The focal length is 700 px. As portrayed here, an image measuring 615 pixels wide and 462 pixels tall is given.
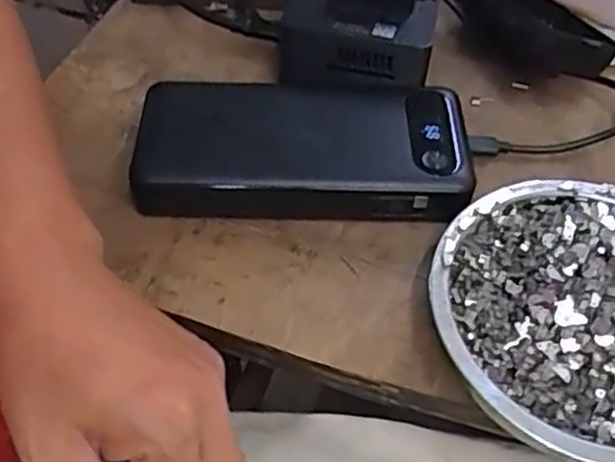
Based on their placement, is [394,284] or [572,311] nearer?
[572,311]

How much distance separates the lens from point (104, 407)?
0.21 m

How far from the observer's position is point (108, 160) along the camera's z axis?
0.35 m

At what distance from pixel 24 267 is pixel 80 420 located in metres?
0.06

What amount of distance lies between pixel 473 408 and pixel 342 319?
0.203 ft

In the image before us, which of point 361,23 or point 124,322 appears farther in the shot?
point 361,23

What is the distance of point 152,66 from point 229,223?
0.416 feet

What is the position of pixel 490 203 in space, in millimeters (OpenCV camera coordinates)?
(77, -12, 298)

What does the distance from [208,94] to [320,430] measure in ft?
0.55

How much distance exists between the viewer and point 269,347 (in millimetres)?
286

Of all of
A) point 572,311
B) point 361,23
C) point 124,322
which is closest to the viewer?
point 124,322

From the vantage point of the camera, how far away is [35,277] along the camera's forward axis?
0.763 feet

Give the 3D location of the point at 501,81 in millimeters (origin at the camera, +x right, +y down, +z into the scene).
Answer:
(108, -84, 395)

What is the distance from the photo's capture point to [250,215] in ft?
1.06

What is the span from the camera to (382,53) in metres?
0.35

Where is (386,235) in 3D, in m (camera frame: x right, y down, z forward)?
(0.036, 0.002, 0.321)

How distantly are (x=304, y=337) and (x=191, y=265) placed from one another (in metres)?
0.06

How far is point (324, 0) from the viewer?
35.7 cm

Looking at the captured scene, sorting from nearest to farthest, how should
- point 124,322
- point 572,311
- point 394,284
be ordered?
point 124,322 < point 572,311 < point 394,284

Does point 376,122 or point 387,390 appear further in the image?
point 376,122

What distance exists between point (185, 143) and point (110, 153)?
5.2 centimetres

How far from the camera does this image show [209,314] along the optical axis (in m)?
0.29

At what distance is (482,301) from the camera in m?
0.28
